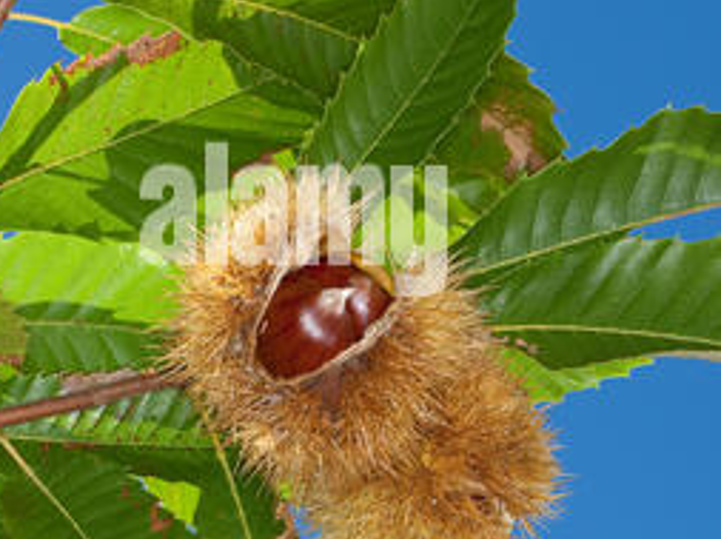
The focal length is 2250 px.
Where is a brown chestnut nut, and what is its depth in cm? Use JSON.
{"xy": [317, 317], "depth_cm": 45.4}
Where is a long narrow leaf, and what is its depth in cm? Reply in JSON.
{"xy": [428, 55], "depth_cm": 48.4}
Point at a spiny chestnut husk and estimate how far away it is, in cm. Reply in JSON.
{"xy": [363, 403], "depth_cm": 45.4}
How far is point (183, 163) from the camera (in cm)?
52.3
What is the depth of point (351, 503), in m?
0.470
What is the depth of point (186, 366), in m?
0.472
